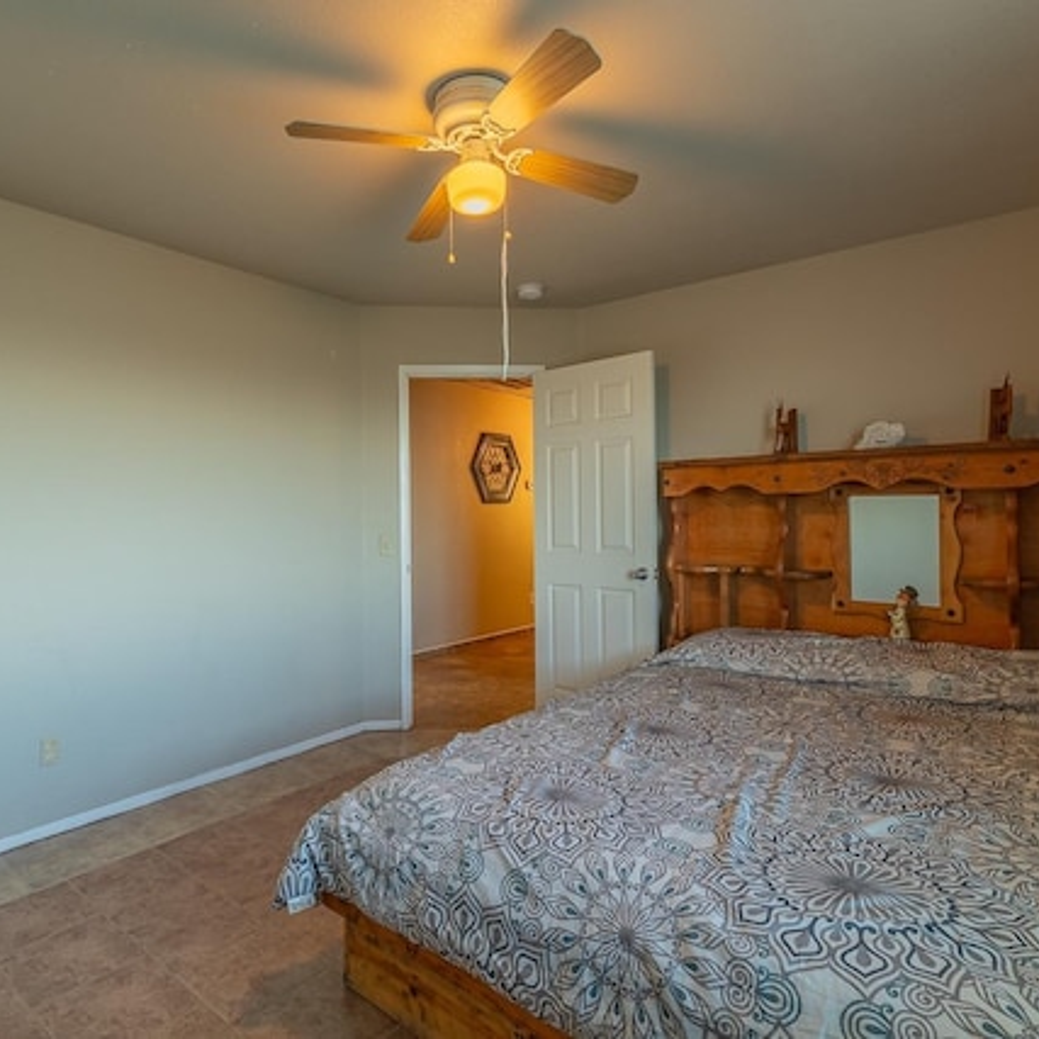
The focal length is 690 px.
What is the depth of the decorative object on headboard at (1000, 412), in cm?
264.3
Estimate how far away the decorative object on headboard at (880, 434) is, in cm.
293.2
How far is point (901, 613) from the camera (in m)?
2.820
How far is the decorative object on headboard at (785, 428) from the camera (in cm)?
321.5
